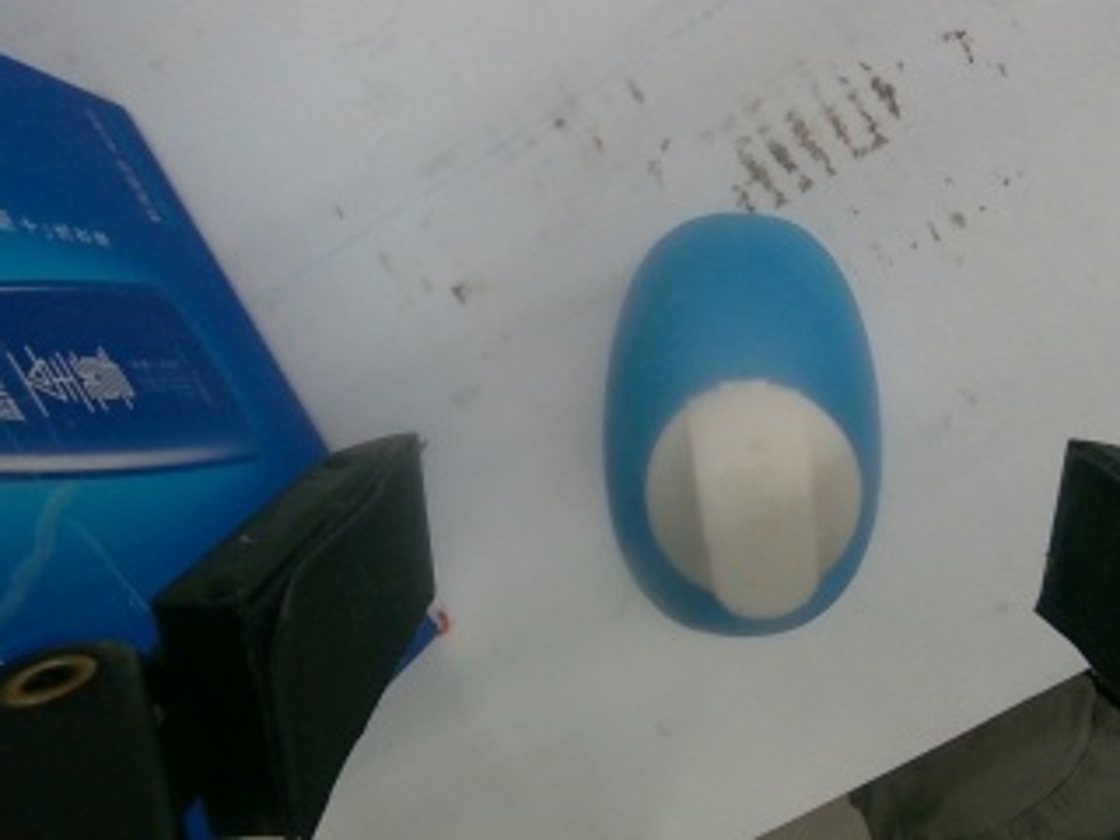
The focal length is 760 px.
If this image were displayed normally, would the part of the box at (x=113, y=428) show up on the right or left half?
Left.
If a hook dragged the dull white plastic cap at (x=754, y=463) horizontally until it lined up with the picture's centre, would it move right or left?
Left.
